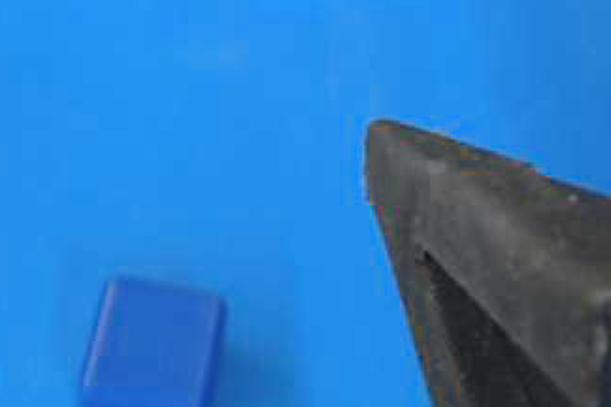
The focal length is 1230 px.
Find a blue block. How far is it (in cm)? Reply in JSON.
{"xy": [155, 340], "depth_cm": 37.9}
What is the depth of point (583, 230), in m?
0.10
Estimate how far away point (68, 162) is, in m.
0.46
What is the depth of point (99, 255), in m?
0.44
